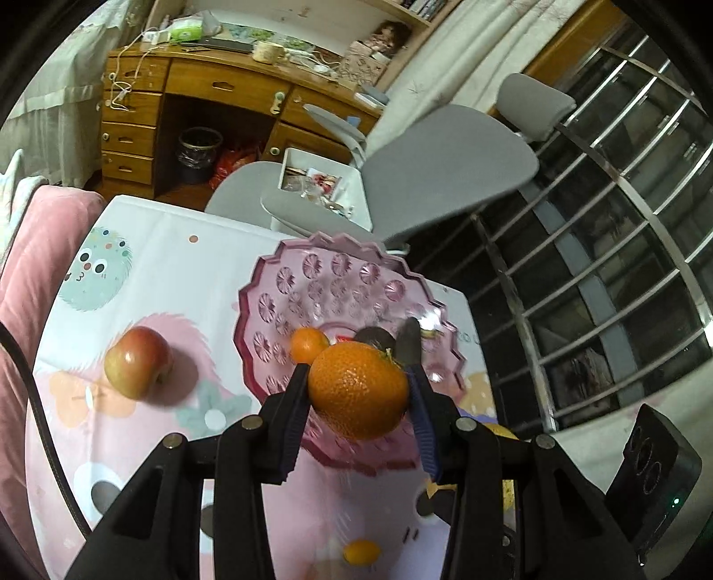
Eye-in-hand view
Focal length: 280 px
farther from camera (the pink fruit bowl @ (338, 284) vs the orange fruit @ (357, 389)): the pink fruit bowl
the orange fruit @ (357, 389) physical width: 40 mm
estimated depth of the apple @ (139, 361): 164 mm
